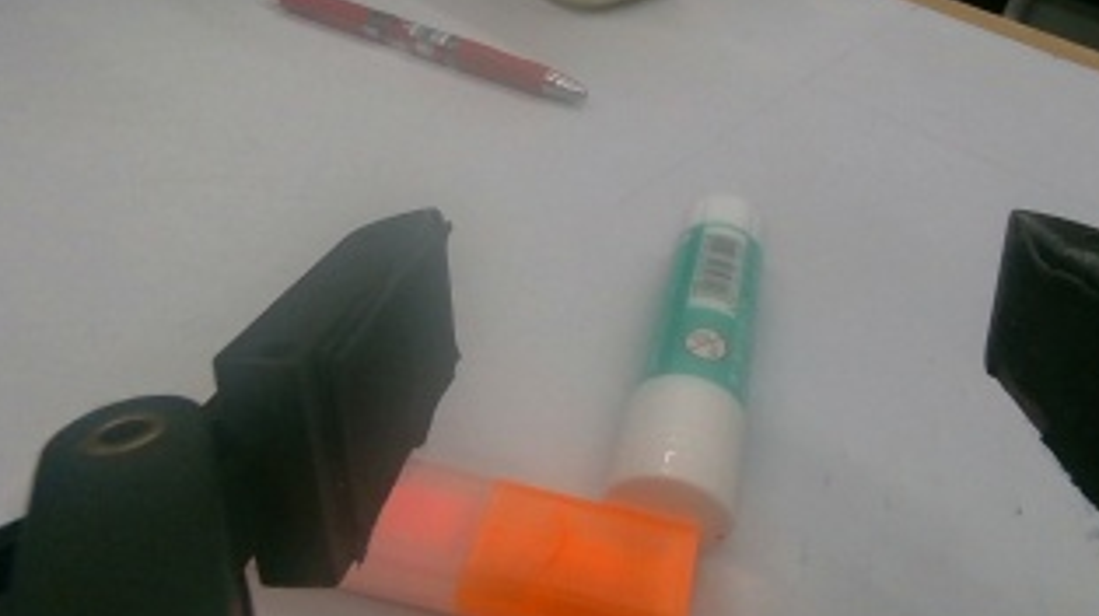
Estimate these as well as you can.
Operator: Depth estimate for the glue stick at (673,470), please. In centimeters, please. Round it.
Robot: approximately 14 centimeters
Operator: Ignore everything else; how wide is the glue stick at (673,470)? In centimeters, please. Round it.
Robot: approximately 2 centimeters
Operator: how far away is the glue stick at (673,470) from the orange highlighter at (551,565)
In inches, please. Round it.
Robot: approximately 1 inch
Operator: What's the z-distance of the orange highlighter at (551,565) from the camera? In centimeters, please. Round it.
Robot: approximately 13 centimeters
